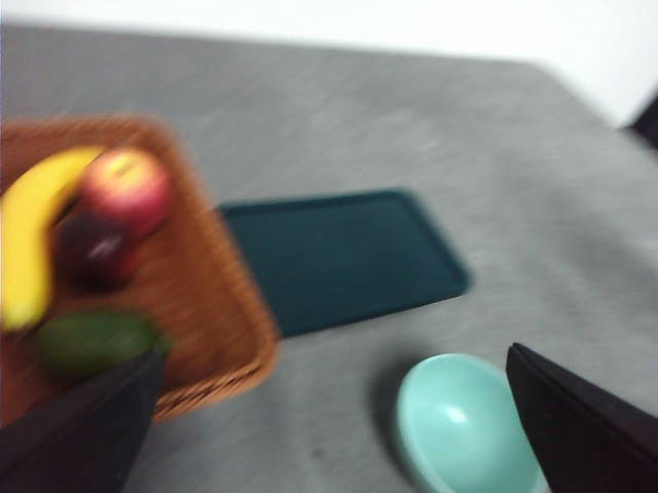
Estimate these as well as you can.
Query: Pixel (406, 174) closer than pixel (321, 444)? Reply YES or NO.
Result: NO
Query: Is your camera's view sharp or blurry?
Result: The view is blurry and out of focus.
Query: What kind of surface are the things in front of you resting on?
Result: A grey tabletop
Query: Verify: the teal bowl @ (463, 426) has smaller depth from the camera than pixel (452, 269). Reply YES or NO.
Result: YES
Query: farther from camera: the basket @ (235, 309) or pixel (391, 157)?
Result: Pixel (391, 157) is the farther one.
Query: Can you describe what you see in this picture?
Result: Between my dark gripper fingers I see a brown basket holding a banana, a red fruit and other produce, next to a dark rectangular tray and a light teal bowl.
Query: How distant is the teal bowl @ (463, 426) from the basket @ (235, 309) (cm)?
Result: Close to 21.7 centimeters.
